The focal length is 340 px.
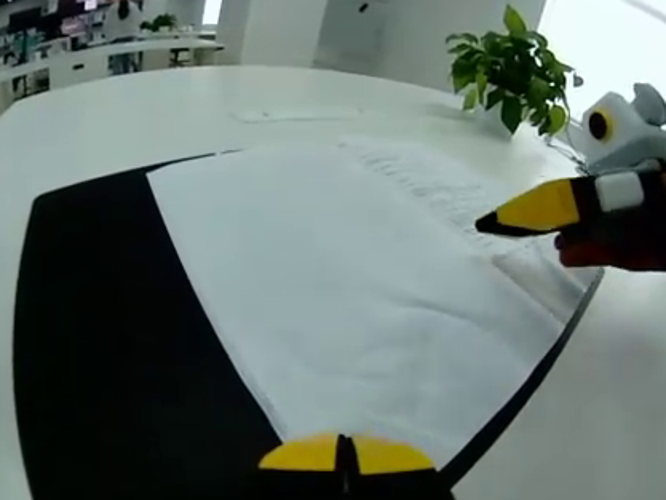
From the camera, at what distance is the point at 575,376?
16.6 cm

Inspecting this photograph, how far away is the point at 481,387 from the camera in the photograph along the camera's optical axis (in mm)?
142

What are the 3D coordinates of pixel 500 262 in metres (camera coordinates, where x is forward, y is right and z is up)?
(0.232, 0.126, -0.008)

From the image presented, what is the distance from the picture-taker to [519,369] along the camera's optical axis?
0.499 ft

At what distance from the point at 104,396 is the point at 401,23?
3.27 m

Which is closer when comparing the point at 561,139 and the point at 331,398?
the point at 331,398

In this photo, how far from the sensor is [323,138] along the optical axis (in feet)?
1.33

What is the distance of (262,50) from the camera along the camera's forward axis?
239.2cm

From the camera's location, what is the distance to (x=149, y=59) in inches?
140.29

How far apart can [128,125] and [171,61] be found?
4802mm

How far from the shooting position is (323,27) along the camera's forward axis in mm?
3099

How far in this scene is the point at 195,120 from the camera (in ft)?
1.29

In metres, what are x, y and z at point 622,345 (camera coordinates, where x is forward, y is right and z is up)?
(0.200, 0.248, -0.076)

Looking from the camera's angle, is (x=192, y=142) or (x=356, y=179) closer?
(x=356, y=179)

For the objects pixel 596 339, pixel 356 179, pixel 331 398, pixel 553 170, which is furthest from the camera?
pixel 553 170

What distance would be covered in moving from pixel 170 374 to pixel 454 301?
0.16 meters

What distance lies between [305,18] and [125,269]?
3025 millimetres

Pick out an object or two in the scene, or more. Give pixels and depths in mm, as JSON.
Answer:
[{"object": "potted plant", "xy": [513, 64], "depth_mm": 700}]
